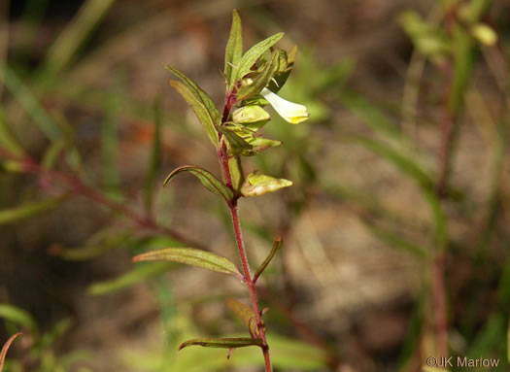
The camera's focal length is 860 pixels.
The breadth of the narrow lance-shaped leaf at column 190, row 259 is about 4 millimetres.
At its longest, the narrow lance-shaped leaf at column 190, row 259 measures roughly 21 millimetres.
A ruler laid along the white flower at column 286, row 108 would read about 10 millimetres.
